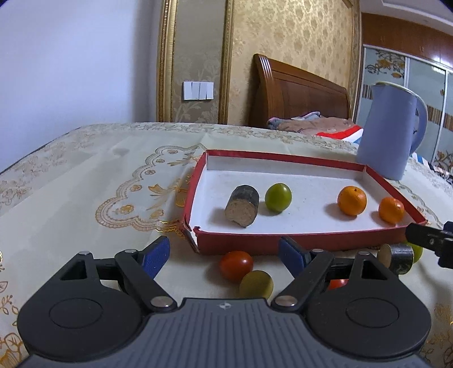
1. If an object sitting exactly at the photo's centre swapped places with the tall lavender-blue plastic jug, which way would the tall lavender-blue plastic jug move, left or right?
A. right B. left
B. left
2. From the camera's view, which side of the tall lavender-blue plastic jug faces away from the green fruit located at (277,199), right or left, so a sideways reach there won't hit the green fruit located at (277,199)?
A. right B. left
A. right
